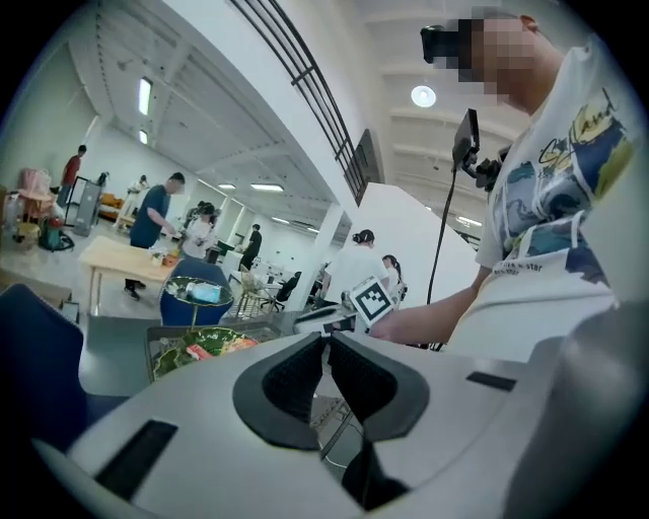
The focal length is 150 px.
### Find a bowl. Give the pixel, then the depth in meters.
(208, 350), 0.26 m

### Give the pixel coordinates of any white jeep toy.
no white jeep toy in this image

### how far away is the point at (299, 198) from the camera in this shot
4.19 m

